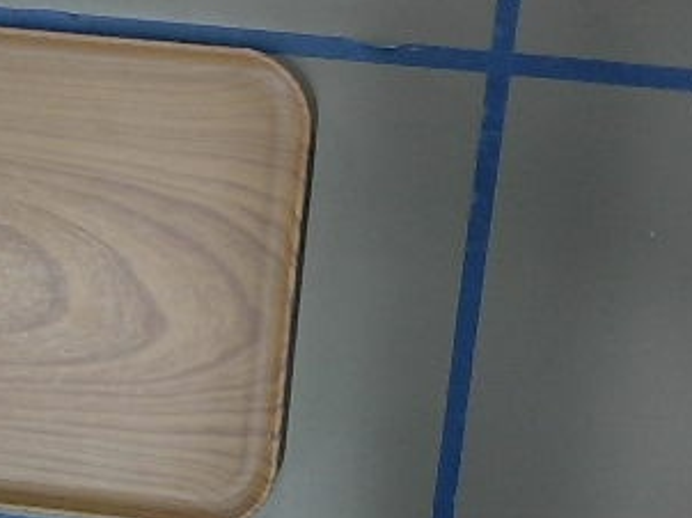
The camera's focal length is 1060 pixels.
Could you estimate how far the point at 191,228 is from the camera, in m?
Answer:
It's roughly 0.481m from the lens.
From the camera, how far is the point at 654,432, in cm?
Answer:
It's about 51.4cm away.
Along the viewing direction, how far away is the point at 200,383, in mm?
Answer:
I'd estimate 494mm.
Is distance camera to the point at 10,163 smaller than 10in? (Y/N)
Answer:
N
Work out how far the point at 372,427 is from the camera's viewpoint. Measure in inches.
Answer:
Close to 19.9in.
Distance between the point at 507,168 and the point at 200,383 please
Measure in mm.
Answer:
I get 171mm.
